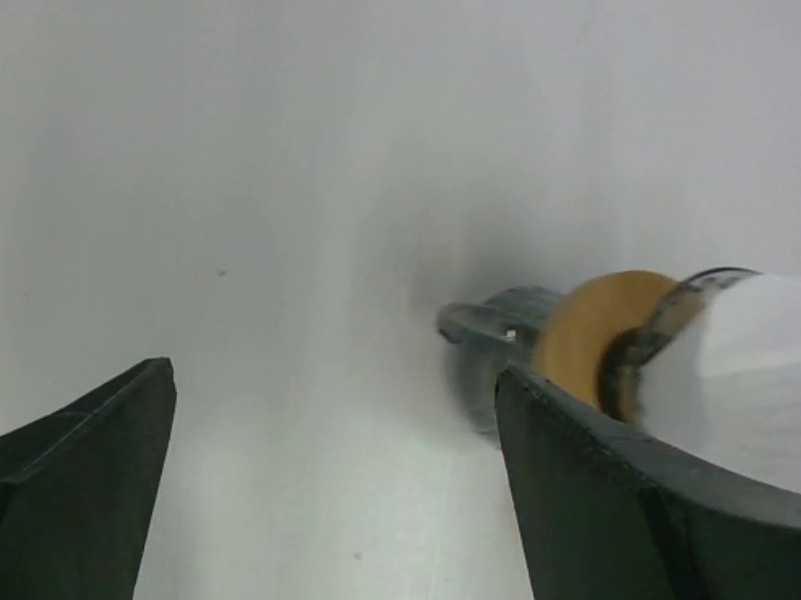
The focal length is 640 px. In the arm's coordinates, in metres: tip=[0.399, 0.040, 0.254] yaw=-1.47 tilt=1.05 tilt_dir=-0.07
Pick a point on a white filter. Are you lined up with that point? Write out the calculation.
White filter: at (743, 388)
Spot straight below the gripper: (229, 390)
Gap right in the picture ≈ 0.232 m
Gap up in the picture ≈ 0.000 m
Picture right, in the arm's axes = (cos(yaw), sin(yaw)) = (cos(-1.47), sin(-1.47)) = (0.101, -0.995)
Picture up, in the arm's axes = (-sin(yaw), cos(yaw)) = (0.995, 0.101)
Move = gap right × picture right + gap up × picture up = 0.232 × (0.101, -0.995) + 0.000 × (0.995, 0.101) = (0.023, -0.231) m
Goal = tip + move = (0.399, 0.040) + (0.023, -0.231) = (0.422, -0.191) m
Distance to move = √(0.023² + (-0.231)²) = 0.232 m
Lined up (within 0.02 m)? 0.232 ≥ 0.02, so no
